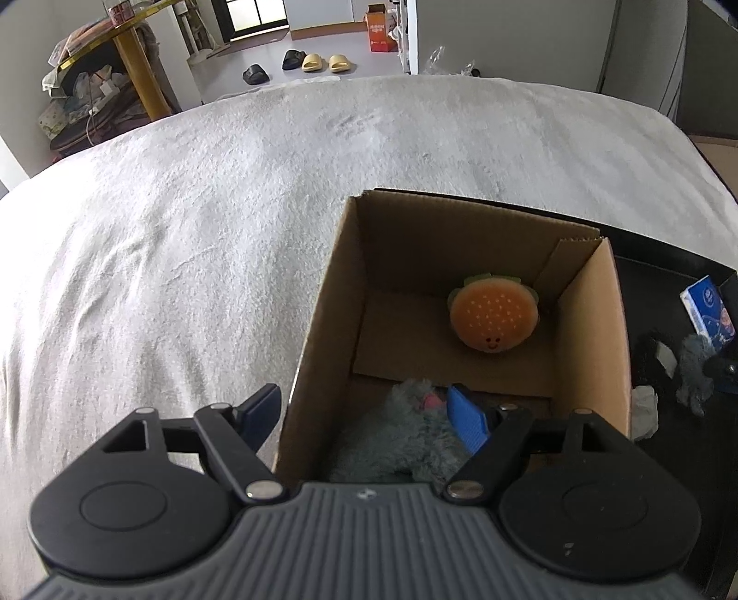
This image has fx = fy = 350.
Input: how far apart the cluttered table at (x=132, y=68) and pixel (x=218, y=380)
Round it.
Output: 101 centimetres.
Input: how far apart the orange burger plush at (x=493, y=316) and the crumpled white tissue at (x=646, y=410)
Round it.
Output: 13 centimetres.
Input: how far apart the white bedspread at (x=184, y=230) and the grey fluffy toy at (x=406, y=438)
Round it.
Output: 32 centimetres.
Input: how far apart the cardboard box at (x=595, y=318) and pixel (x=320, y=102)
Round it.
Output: 46 centimetres.
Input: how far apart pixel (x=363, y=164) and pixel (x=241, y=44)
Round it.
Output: 272 centimetres.
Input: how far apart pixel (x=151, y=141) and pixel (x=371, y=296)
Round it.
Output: 52 centimetres.
